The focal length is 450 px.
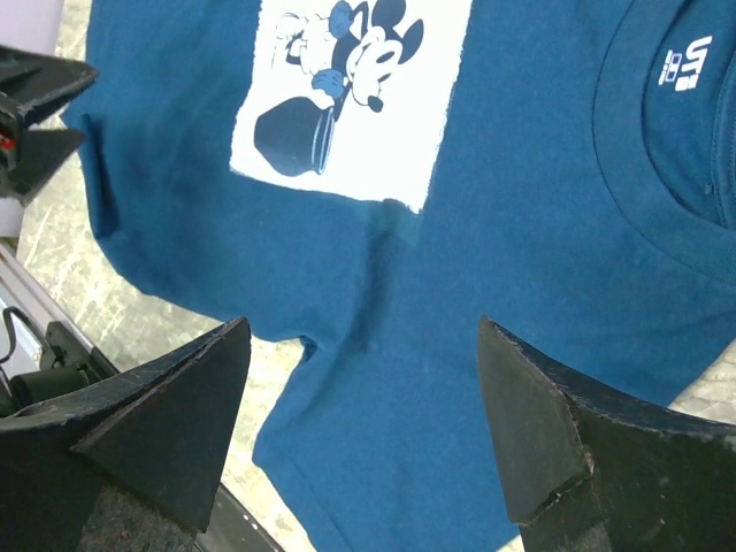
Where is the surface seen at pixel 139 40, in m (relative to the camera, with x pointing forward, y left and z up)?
(0.435, 0.232, 0.227)

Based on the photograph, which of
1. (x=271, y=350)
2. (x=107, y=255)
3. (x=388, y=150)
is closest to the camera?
(x=388, y=150)

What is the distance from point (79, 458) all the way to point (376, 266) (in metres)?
0.238

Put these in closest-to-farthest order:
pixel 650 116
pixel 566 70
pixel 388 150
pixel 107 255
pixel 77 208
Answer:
1. pixel 650 116
2. pixel 566 70
3. pixel 388 150
4. pixel 107 255
5. pixel 77 208

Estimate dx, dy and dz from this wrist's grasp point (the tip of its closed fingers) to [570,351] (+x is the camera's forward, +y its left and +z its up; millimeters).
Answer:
(86, -106, -22)

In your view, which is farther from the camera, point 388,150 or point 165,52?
point 165,52

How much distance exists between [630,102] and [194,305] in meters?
0.353

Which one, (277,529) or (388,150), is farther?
(277,529)

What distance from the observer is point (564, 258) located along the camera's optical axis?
9.28 inches

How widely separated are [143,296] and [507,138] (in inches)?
14.66

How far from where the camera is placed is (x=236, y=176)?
36.6 cm

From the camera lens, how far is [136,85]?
1.438 feet

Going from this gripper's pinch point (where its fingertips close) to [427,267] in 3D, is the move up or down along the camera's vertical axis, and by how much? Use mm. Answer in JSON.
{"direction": "up", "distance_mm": 22}

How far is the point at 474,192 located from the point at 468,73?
0.231ft

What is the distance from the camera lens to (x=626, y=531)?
0.063m

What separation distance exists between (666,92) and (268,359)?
306 millimetres

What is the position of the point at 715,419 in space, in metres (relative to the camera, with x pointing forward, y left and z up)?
(0.205, -0.156, -0.067)

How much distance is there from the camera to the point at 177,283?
406 mm

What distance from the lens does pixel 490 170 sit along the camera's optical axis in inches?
10.10

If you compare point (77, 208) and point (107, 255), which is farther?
point (77, 208)

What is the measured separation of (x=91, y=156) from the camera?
465 millimetres

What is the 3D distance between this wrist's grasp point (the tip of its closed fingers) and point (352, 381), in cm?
16.9

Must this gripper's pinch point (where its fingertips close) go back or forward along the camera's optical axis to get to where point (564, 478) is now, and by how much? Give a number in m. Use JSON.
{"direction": "back", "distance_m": 0.072}

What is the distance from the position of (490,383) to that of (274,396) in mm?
260

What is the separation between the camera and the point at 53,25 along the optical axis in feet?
1.798

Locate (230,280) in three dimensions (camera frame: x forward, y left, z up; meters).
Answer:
(0.370, 0.121, -0.005)

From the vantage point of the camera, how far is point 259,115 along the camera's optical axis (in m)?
0.353
